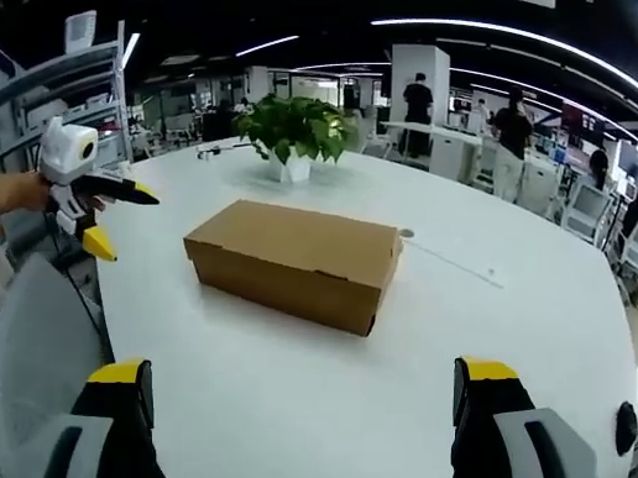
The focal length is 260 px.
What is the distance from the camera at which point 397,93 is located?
4889 mm

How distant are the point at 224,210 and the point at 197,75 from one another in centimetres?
673.8

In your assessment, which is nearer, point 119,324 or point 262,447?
point 262,447

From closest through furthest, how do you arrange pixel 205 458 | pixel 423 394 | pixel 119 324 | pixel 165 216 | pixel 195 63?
1. pixel 205 458
2. pixel 423 394
3. pixel 119 324
4. pixel 165 216
5. pixel 195 63

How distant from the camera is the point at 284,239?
1.195 feet

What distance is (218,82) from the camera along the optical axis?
17.640 ft

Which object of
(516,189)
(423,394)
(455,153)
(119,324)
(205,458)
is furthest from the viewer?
(455,153)

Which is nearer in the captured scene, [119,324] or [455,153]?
[119,324]

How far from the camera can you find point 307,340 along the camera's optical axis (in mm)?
324

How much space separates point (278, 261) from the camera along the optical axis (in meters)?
0.317

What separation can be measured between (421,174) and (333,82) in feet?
18.817

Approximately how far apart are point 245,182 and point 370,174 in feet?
1.500

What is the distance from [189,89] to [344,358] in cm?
695.7

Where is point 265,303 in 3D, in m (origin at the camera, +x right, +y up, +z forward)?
(-0.078, -0.094, 0.368)

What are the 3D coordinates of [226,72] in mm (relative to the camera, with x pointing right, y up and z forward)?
(-2252, 4293, 5350)

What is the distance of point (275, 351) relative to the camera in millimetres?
306

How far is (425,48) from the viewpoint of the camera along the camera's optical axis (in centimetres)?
399.6

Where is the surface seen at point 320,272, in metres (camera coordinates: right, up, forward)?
(0.002, -0.038, 0.300)

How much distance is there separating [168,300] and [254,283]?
0.160m

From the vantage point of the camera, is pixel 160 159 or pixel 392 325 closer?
pixel 392 325

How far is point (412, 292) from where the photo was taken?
15.99 inches

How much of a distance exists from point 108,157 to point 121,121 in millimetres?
346

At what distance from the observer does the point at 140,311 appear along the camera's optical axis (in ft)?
1.112
